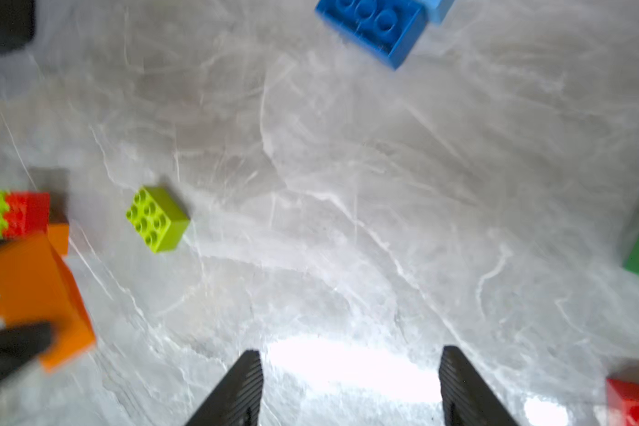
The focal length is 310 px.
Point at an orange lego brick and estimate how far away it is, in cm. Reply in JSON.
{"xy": [30, 278], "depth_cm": 13.6}
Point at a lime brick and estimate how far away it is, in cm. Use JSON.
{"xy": [158, 220], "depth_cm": 25.2}
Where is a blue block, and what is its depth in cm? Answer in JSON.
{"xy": [378, 18], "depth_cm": 18.8}
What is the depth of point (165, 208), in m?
0.26
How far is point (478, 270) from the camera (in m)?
0.18
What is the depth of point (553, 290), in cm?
16.5
